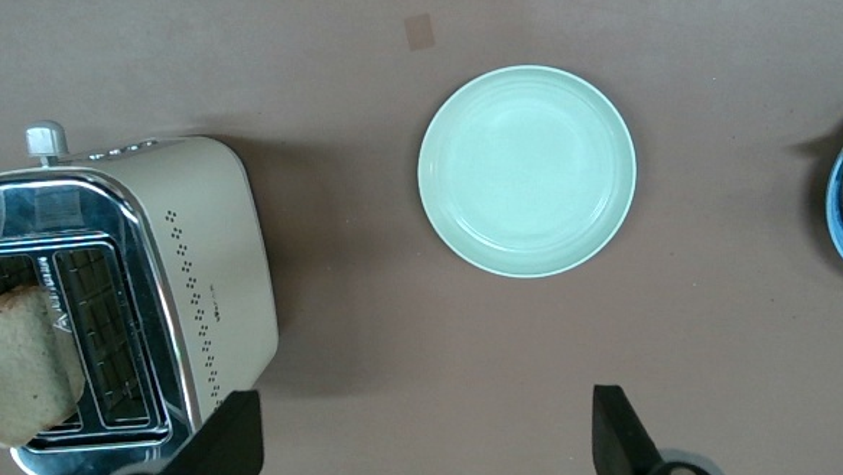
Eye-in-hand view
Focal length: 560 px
[request] distance from fingertips to the beige metal toaster seen at (202, 302)? In mm, please.
[reply] 329 mm
